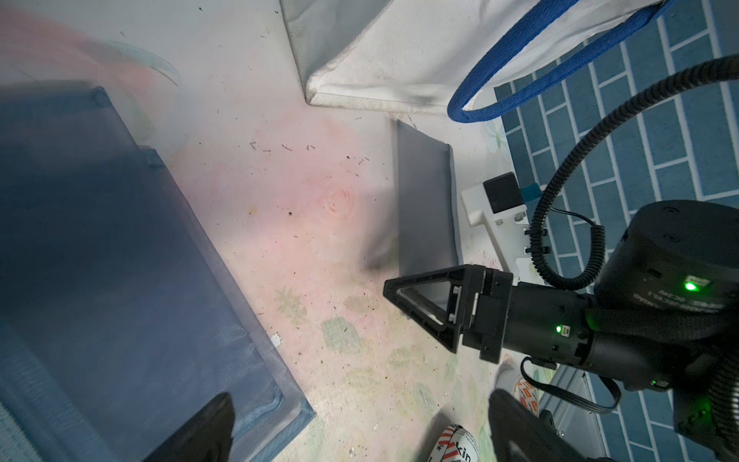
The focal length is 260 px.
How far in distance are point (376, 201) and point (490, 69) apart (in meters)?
0.15

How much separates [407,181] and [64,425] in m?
0.34

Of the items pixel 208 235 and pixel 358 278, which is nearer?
pixel 208 235

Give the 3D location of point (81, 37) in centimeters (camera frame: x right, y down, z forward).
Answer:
(-18.5, -13.1, 17.1)

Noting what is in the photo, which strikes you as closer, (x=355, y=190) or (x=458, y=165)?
(x=355, y=190)

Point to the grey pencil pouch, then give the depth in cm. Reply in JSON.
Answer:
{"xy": [426, 200], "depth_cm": 35.2}

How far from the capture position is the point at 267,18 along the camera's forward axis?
0.817ft

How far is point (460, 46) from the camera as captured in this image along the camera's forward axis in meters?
0.23

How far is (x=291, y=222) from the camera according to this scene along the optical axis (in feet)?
0.78

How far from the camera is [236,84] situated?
22.5 centimetres

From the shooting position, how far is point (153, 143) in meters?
0.19

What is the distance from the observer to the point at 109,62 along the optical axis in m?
0.18

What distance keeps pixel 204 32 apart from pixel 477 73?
0.23m

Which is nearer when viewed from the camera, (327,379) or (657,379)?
(657,379)

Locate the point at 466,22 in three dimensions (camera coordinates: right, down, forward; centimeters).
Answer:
(8.2, -16.4, 20.1)

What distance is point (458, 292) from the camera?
209 mm

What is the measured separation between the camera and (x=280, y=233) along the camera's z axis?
23.0cm

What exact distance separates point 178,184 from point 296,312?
0.13 meters
